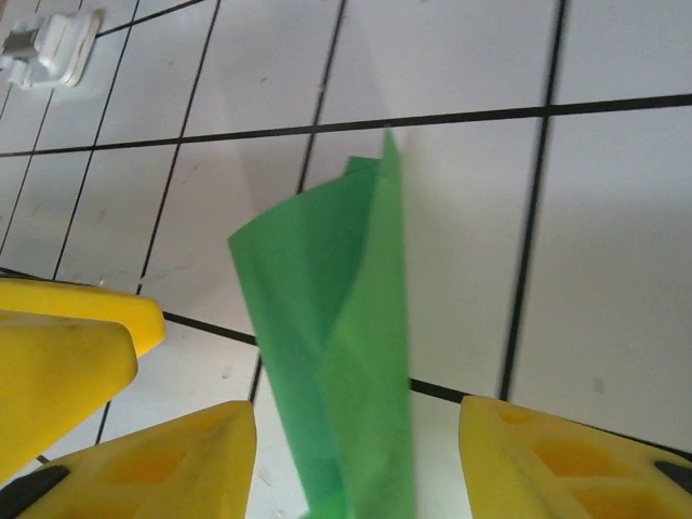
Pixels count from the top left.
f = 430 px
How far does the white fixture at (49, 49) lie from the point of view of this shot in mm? 333 mm
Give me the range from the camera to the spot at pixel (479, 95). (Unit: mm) 159 mm
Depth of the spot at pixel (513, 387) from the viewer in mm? 132 mm
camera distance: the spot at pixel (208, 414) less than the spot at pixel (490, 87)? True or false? True
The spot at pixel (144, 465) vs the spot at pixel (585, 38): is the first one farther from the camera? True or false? False
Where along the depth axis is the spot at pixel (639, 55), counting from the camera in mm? 134 mm
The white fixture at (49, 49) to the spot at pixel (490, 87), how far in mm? 352 mm
